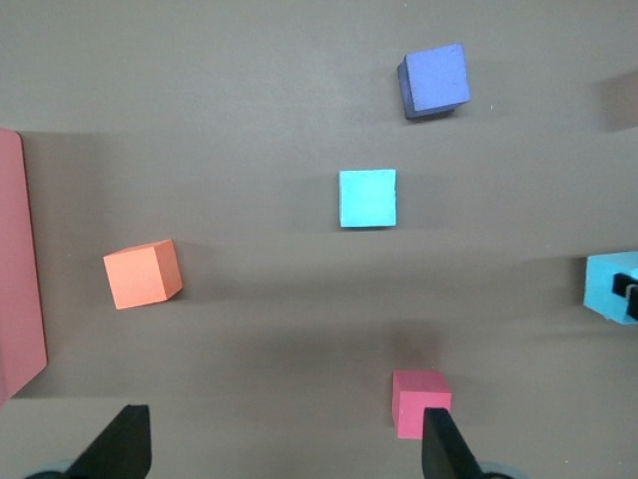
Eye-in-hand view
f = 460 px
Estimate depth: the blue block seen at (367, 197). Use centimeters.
The depth is 49.7 centimeters.
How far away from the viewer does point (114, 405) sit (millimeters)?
Around 600 millimeters.
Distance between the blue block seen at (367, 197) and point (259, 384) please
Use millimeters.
Best guess: 279 millimeters.
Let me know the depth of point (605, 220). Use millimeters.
I'd say 553 millimeters.
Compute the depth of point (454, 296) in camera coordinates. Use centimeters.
About 57.0 centimeters.
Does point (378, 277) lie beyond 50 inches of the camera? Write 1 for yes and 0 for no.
0
